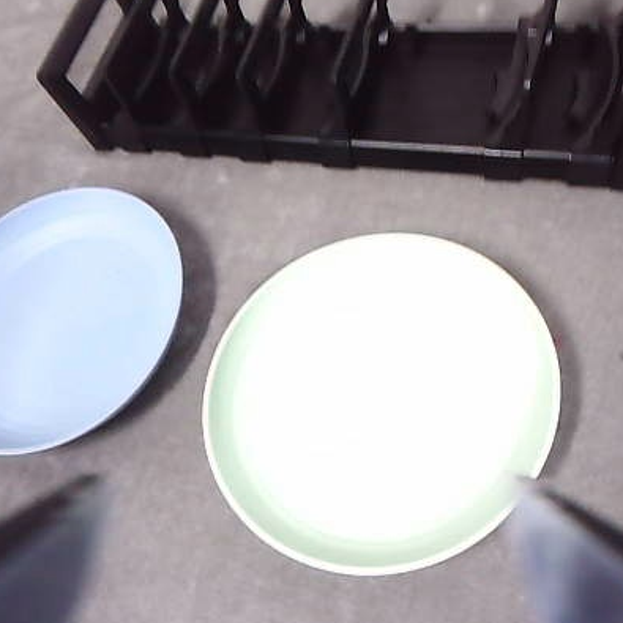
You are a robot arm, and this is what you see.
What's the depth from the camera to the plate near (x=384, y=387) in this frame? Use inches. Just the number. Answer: 16.5
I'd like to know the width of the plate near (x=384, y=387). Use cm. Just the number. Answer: 19.9
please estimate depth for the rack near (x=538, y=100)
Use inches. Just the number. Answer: 18.0
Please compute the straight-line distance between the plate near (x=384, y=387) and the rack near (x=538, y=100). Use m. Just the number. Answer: 0.213
